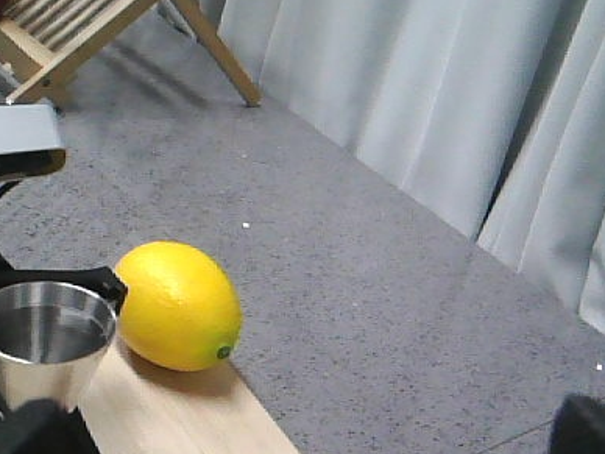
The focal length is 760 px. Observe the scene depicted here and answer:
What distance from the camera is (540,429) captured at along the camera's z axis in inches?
19.69

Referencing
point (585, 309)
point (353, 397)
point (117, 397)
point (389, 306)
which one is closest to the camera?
point (117, 397)

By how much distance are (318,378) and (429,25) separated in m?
0.43

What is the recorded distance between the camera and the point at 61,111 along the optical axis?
2.489 feet

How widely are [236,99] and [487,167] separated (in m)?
0.34

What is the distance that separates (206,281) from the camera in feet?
1.35

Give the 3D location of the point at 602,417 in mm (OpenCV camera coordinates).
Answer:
(41, 26, 104)

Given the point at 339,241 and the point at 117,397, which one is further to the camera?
the point at 339,241

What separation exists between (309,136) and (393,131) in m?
0.10

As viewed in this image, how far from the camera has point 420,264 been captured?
26.06 inches

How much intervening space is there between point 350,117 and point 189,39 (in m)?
0.34

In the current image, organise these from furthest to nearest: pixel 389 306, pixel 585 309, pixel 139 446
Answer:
1. pixel 585 309
2. pixel 389 306
3. pixel 139 446

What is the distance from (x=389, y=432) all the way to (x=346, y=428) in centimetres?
2.7

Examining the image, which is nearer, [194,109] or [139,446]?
[139,446]

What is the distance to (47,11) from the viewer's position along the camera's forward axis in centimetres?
80.1

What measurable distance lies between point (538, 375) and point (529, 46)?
0.29 meters

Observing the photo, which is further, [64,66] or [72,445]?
[64,66]

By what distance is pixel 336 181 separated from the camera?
2.532 ft

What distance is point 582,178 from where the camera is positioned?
629 millimetres

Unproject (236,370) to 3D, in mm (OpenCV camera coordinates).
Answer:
(-39, 84, 449)

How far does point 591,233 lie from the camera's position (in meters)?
0.65

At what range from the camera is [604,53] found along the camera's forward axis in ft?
1.94

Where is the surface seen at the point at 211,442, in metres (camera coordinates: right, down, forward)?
(-0.047, 0.111, 0.393)
